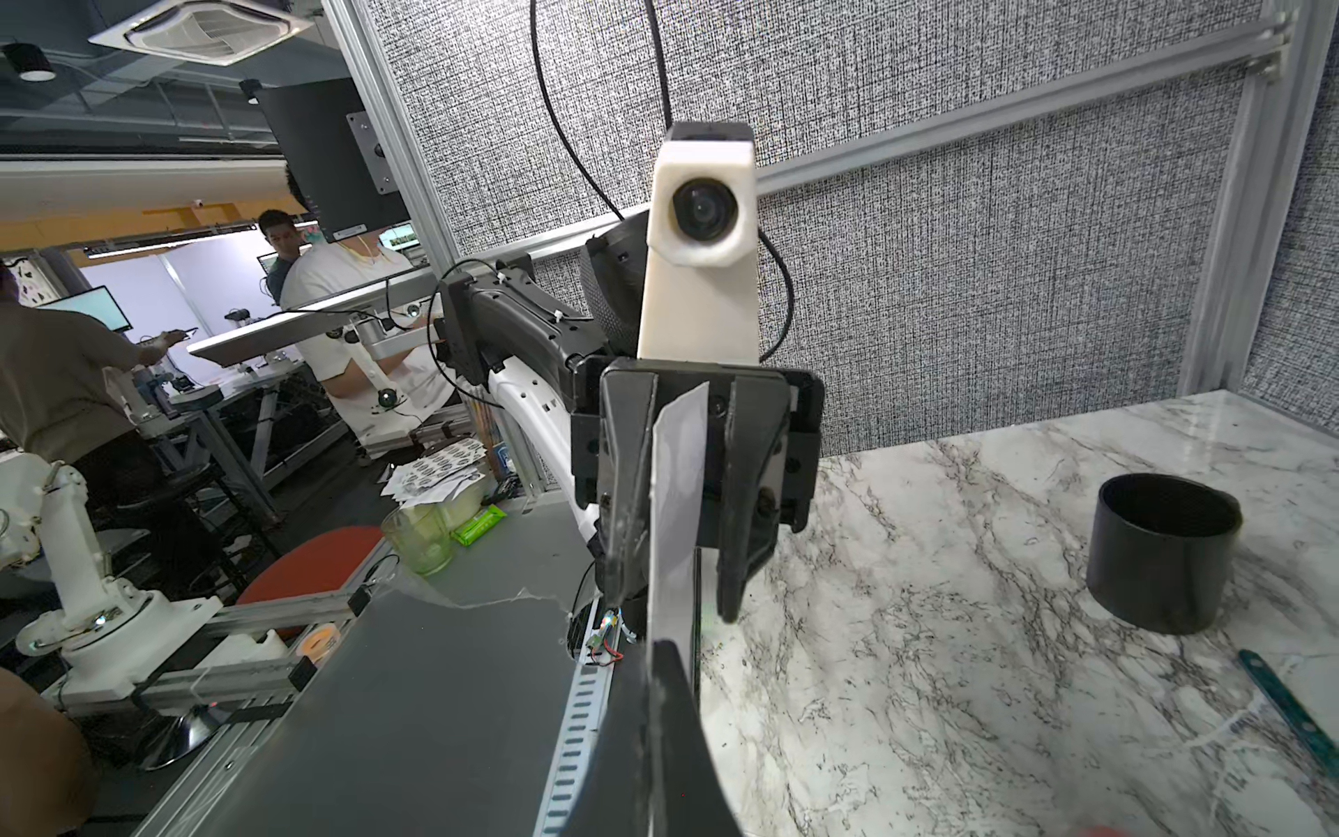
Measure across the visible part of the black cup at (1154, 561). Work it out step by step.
True size ≈ 12.8 cm
Edges: (1137, 626), (1178, 477)
Apparent size = √((1178 − 1137)² + (626 − 477)²) = 155 px
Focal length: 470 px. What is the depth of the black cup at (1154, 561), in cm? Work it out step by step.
Distance from the camera = focal length × true size ÷ apparent size = 470 × 12.8 ÷ 155 = 38.8 cm
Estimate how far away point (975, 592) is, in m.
0.481
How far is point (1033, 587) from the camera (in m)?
0.470
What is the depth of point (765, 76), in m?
0.604
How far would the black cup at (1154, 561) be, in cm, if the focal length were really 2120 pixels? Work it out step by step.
Distance from the camera = focal length × true size ÷ apparent size = 2120 × 12.8 ÷ 155 = 175.1 cm
